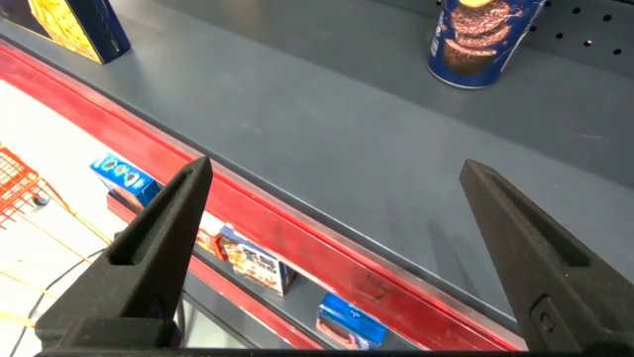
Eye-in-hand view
Question: Can you measure the shelf board seen at (346,109) to the spot at pixel (124,301)? [cm] No need to be exact.
Answer: 25 cm.

Question: Next: the shelf board seen at (346,109) or the spot at pixel (529,226), which is closer to the camera?
Answer: The spot at pixel (529,226).

Question: the depth at the spot at pixel (406,113)? [cm] No need to be exact.
Answer: 29 cm.

Question: The spot at pixel (597,57) is how far from the camera? [cm] No need to be exact.
Answer: 33 cm.

Question: Depth difference? the spot at pixel (500,296) vs. the spot at pixel (124,301). [cm] No need to be exact.
Answer: 13 cm.

Question: Looking at this photo, what's the depth of the spot at pixel (574,25)? [cm] No need to be exact.
Answer: 32 cm.

Question: Please tell me the depth of the spot at pixel (366,245) as seen from the camera. [cm] No need to be exact.
Answer: 22 cm.

